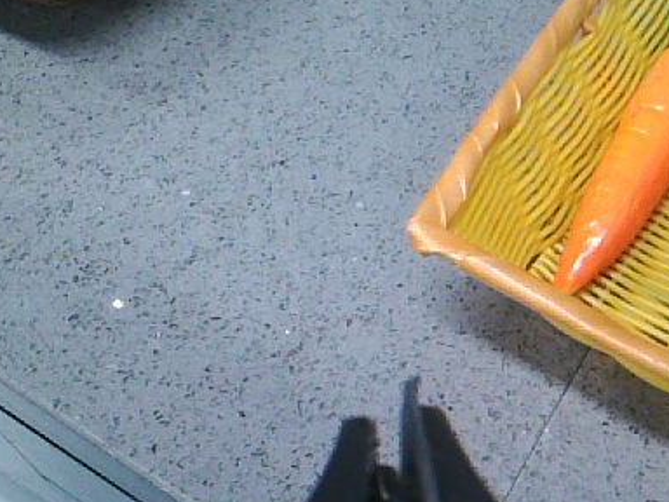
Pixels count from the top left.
camera range to point (272, 236): 384mm
distance camera to point (422, 28): 457mm
range delta point (263, 124) minus point (647, 255): 64mm
point (335, 279) depth (from camera): 369mm
range to point (647, 490): 311mm
